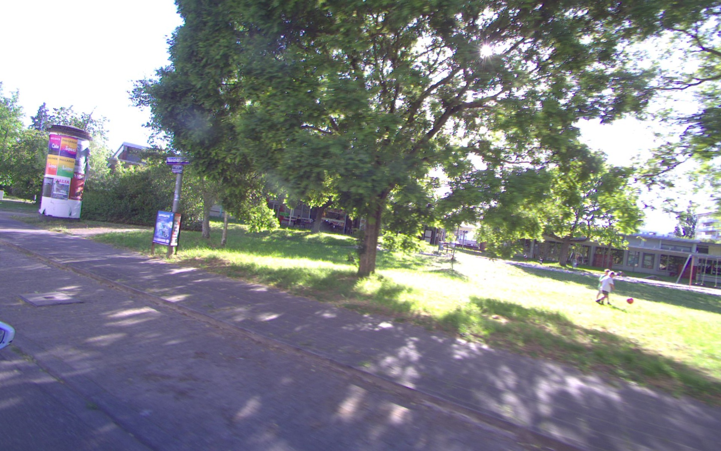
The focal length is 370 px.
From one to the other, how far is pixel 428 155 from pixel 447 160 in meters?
0.33

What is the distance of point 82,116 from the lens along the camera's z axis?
1594 inches

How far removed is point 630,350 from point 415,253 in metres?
5.79

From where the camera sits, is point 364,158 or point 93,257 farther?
point 93,257

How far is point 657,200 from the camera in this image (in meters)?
9.26

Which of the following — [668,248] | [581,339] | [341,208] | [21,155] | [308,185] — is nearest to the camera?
[308,185]

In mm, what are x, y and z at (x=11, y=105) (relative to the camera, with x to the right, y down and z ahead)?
(-50208, -17965, 53017)

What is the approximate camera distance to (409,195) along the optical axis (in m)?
5.91

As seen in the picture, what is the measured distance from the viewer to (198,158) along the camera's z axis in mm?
8043

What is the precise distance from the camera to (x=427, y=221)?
8418 mm

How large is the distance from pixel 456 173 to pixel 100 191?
21373 millimetres

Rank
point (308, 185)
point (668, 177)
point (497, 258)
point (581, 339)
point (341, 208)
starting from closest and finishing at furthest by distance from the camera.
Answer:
1. point (308, 185)
2. point (581, 339)
3. point (341, 208)
4. point (668, 177)
5. point (497, 258)

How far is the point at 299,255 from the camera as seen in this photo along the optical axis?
16.9 m

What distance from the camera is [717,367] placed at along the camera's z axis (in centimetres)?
542

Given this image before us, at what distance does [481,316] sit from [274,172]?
4588 millimetres

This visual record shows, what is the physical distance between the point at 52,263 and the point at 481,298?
10.1 m

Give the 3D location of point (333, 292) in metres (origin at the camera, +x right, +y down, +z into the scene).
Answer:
(-0.60, 1.14, 7.72)

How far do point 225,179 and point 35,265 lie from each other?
4378 millimetres

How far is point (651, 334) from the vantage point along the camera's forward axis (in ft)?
26.2

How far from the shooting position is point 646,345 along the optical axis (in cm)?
637

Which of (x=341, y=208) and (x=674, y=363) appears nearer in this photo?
(x=674, y=363)

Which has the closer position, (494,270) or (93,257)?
(93,257)

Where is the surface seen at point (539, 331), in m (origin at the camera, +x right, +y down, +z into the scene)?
(2.99, 1.55, 6.24)
